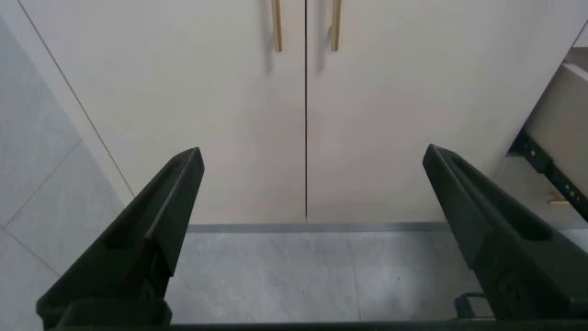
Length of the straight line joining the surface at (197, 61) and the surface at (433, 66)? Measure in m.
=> 0.341 meters.
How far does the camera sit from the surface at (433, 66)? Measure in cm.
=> 43.6 centimeters.
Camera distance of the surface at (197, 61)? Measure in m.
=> 0.435 meters.
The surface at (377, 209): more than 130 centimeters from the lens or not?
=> No.
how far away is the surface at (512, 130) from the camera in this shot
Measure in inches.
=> 20.2 inches.
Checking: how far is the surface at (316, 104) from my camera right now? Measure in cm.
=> 48.4 centimeters.
